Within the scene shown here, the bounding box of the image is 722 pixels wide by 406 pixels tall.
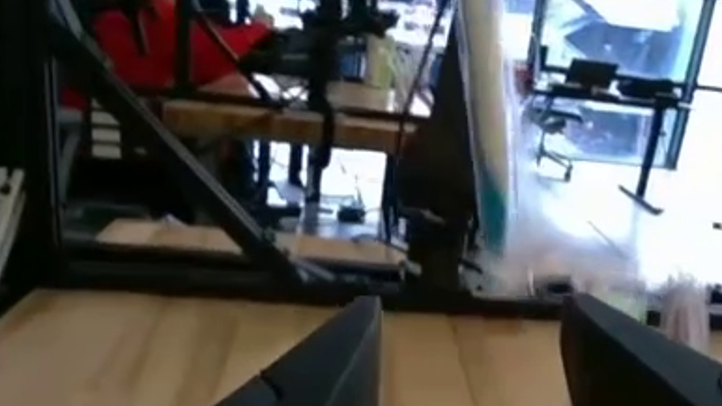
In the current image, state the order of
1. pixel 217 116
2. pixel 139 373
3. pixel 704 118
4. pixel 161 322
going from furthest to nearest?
pixel 704 118, pixel 217 116, pixel 161 322, pixel 139 373

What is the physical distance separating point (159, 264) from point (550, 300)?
1.224ft

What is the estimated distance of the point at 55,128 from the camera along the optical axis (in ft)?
1.754

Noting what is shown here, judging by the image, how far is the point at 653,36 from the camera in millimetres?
4201

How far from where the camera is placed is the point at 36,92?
0.515 metres

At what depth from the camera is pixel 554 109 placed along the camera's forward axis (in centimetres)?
420.1

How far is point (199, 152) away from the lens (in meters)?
1.570

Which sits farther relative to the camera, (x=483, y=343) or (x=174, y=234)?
(x=174, y=234)

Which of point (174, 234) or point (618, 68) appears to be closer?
point (174, 234)

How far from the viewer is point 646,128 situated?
164.17 inches

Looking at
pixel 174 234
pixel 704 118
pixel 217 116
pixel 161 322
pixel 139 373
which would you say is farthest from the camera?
pixel 704 118

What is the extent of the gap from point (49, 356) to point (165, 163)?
17.6cm

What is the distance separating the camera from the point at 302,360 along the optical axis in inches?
3.16

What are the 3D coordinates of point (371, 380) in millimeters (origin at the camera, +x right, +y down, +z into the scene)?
(2, 27, 94)

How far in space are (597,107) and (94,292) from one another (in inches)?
162.29

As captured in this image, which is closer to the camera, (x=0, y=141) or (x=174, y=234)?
(x=0, y=141)

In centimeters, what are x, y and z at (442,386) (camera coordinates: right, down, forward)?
(6.3, 13.9, 45.5)

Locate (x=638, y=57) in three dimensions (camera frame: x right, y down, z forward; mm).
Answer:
(2010, -1057, 4242)

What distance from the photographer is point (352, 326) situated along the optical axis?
9.2 centimetres

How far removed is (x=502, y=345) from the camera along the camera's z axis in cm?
52.1

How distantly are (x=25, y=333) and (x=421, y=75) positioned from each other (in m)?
0.379

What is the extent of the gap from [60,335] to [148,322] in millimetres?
63

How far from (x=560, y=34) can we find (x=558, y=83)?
415 millimetres
